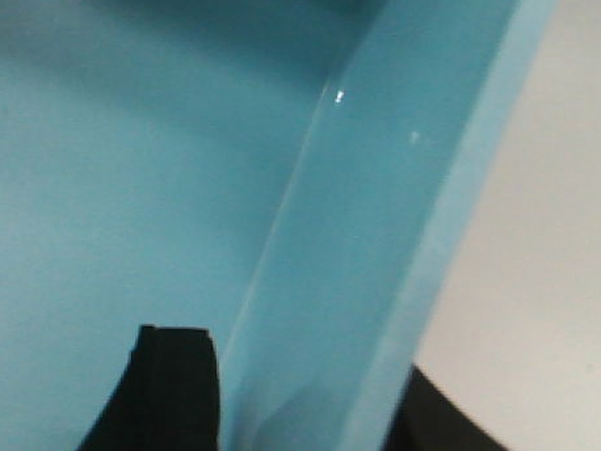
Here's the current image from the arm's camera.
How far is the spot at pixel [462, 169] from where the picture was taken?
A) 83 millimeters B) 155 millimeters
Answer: A
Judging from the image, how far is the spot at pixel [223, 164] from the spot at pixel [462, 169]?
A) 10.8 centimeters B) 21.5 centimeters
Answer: A
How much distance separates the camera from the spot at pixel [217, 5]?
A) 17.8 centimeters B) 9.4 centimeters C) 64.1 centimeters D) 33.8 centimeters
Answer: A
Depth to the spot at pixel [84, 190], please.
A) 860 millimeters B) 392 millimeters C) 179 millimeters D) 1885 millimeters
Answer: C
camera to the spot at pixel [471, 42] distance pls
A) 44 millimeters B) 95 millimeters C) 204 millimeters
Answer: B
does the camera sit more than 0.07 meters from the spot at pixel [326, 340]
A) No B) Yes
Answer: B
